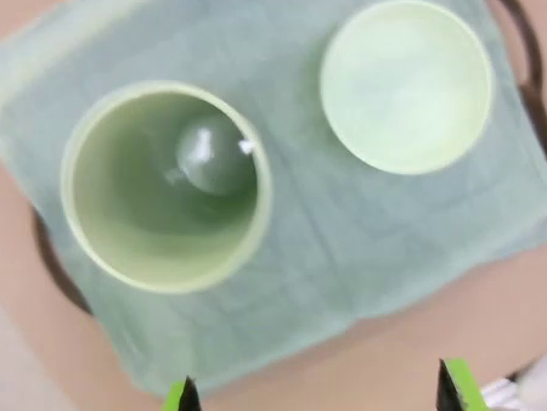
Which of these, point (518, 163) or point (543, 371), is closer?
point (518, 163)

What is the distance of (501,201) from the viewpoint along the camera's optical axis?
31.7 centimetres

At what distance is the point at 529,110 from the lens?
0.30m

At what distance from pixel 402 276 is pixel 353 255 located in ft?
0.14

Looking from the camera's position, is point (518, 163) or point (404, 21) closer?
point (404, 21)

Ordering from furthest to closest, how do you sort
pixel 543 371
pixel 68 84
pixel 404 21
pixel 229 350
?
pixel 543 371, pixel 229 350, pixel 68 84, pixel 404 21

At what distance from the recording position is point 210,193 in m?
0.34

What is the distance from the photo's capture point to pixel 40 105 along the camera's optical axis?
0.31 m

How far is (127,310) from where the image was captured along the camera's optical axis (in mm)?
350

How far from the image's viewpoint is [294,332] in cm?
34.1

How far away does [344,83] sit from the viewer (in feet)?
0.94

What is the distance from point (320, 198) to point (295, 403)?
196 mm

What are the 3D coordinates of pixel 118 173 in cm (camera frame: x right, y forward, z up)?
(-8.1, 22.1, 1.7)

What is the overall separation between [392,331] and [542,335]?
16.2cm

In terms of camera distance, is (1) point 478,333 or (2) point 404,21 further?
(1) point 478,333

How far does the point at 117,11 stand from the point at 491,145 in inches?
11.97

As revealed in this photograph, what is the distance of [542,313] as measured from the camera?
360mm

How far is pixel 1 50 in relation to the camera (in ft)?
1.04

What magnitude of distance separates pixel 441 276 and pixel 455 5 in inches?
8.19

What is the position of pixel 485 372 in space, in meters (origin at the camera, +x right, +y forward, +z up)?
(0.206, 0.375, -0.161)

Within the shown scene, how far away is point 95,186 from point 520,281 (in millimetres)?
353

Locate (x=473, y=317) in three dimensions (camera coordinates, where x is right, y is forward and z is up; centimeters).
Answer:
(18.0, 36.2, -10.0)

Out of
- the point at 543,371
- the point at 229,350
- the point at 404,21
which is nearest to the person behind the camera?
the point at 404,21
